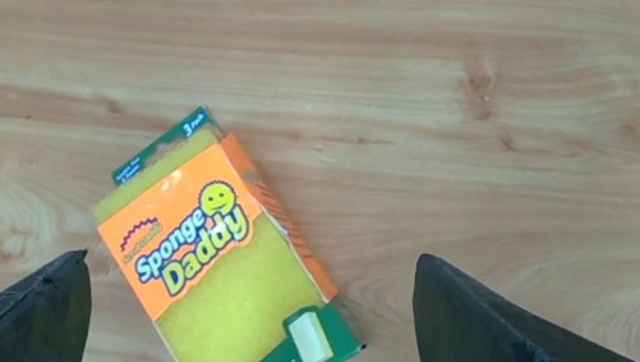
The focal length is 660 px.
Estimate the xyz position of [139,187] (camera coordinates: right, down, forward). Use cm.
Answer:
(-8.6, 0.3, 30.4)

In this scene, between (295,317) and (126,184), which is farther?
(126,184)

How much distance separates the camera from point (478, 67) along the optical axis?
365mm

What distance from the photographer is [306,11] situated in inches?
15.07

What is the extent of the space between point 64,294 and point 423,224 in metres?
0.253

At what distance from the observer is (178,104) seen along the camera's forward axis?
0.380 m

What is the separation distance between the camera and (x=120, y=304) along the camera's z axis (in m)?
0.360

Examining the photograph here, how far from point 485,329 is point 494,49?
286 millimetres

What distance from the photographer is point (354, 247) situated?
35.3 cm

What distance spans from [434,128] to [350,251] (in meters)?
0.080

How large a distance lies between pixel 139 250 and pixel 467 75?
0.648 ft

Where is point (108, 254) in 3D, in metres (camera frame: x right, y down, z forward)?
(-0.121, 0.042, 0.366)

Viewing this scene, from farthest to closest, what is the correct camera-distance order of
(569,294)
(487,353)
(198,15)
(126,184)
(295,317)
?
(198,15) > (569,294) > (126,184) > (295,317) > (487,353)

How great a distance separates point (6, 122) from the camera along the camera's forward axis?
390 mm

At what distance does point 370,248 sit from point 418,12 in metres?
0.135

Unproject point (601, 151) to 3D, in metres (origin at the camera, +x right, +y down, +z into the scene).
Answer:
(0.142, -0.015, 0.350)

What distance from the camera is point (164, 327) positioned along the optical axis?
11.30 inches

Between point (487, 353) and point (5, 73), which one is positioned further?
point (5, 73)

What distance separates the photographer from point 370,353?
342 millimetres

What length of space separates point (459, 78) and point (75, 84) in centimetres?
22.6

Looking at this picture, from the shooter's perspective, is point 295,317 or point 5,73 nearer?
point 295,317

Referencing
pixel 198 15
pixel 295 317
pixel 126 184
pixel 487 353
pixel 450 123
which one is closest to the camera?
pixel 487 353

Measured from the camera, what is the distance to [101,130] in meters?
0.382
